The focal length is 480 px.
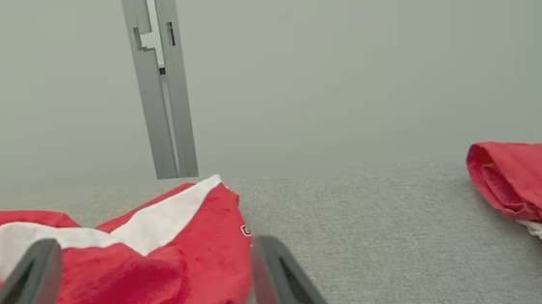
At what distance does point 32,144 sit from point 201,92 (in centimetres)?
33.3

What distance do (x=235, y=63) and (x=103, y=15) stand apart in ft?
0.731

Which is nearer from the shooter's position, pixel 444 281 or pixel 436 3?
pixel 444 281

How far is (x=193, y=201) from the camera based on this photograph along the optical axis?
353 millimetres

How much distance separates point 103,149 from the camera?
83.4 centimetres

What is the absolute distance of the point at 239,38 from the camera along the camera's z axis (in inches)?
30.42

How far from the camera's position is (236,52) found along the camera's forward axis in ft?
2.561

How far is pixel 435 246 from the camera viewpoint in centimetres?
36.5

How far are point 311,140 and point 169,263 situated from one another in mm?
578

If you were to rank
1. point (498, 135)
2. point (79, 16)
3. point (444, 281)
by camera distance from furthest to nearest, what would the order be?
point (498, 135) → point (79, 16) → point (444, 281)

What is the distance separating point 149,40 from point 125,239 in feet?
1.721

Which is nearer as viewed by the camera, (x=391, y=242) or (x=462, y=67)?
(x=391, y=242)

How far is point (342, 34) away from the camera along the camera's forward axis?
778 mm

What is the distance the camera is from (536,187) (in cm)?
38.5

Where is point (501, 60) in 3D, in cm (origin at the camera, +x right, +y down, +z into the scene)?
(31.6, -12.5, 79.9)

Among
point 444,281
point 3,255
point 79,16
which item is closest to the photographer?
point 3,255

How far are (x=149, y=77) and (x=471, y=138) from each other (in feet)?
1.667

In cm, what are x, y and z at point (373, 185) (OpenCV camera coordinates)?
(8.8, 3.1, 46.3)

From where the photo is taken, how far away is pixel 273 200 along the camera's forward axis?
447 millimetres

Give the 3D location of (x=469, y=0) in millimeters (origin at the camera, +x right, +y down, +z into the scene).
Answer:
(260, -202, 767)

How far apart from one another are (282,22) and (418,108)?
24.5 centimetres

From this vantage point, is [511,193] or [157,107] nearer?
[511,193]

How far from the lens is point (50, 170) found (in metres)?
0.846
